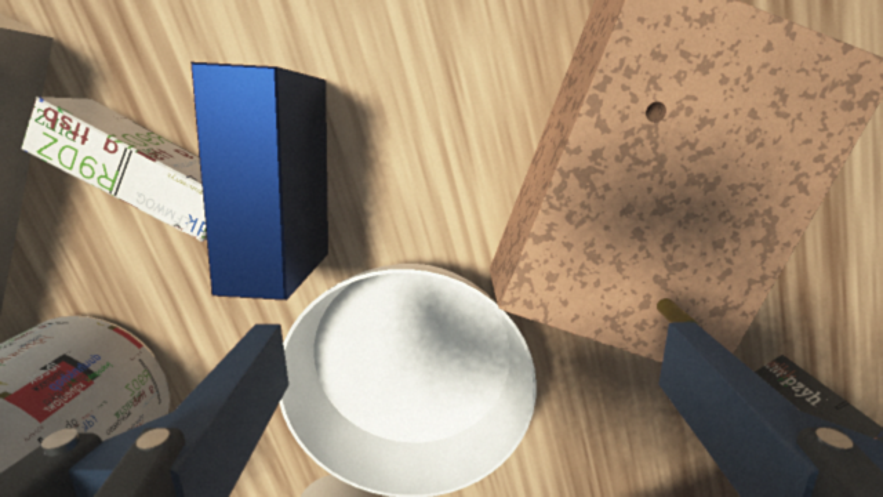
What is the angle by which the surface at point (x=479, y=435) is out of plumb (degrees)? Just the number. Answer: 16
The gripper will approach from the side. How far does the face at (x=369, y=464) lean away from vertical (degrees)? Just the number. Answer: 13
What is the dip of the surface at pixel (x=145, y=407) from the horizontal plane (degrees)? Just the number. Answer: 90
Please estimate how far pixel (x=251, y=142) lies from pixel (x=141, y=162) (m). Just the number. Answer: 0.06
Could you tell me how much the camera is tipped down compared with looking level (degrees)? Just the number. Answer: 74
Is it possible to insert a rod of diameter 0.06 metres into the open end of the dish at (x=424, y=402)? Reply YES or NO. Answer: YES
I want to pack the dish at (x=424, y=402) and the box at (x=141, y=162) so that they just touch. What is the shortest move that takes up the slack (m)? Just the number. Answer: 0.05
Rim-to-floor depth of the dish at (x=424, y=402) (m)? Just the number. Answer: 0.03
